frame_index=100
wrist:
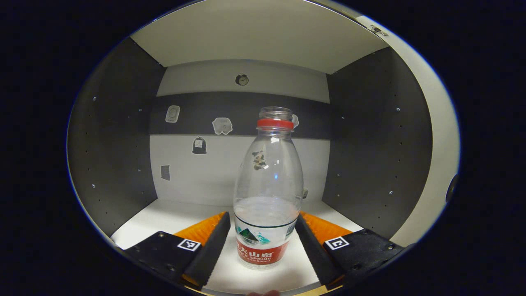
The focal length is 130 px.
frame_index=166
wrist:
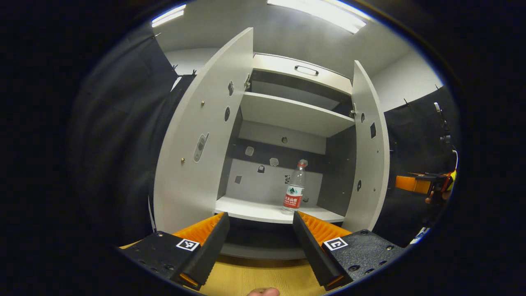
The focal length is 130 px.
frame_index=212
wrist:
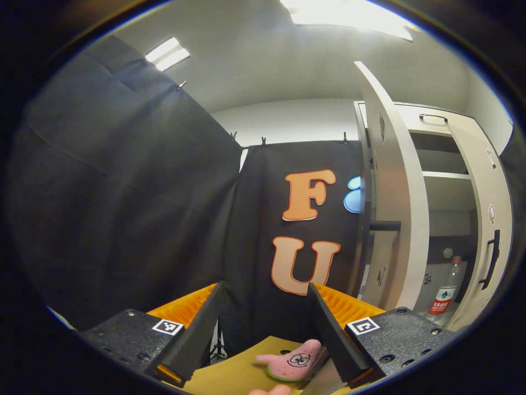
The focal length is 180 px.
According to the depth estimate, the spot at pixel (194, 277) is 25.0 inches from the camera.
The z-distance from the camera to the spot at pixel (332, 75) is 44.4 inches.
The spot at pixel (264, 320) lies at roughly 28.5 inches from the camera.
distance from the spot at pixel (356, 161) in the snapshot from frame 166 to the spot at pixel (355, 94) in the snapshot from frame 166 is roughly 13.2 inches
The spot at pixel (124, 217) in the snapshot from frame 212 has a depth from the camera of 16.4 inches.
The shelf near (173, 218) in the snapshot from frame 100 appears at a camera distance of 8.2 inches.
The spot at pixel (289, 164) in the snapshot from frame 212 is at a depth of 39.8 inches.
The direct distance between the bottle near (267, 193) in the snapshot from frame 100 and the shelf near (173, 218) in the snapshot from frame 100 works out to 11.0 inches.
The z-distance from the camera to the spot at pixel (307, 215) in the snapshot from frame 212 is 33.5 inches.
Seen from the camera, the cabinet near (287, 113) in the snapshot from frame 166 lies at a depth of 20.7 inches.
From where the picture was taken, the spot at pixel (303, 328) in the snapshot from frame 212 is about 25.6 inches away.
